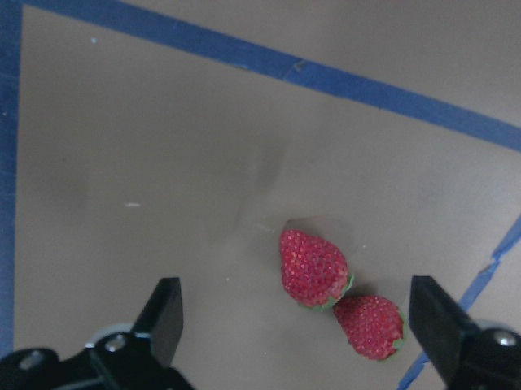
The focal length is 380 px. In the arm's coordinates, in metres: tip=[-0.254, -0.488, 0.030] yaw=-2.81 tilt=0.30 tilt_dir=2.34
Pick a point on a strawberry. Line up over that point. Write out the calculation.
Strawberry: pixel (317, 279)
Spot straight below the gripper: (292, 280)
Offset right in the picture ≈ 0.011 m
Offset up in the picture ≈ 0.001 m
Picture right, in the arm's axes = (cos(yaw), sin(yaw)) = (cos(-2.81), sin(-2.81)) = (-0.946, -0.326)
Picture up, in the arm's axes = (-sin(yaw), cos(yaw)) = (0.326, -0.946)
Move = offset right · picture right + offset up · picture up = 0.011 · (-0.946, -0.326) + 0.001 · (0.326, -0.946) = (-0.010, -0.005) m
New position = tip + move = (-0.254, -0.488) + (-0.010, -0.005) = (-0.264, -0.493) m
Distance to move = √((-0.010)² + (-0.005)²) = 0.011 m
Already lined up (within 0.02 m)? 0.011 < 0.02, so yes
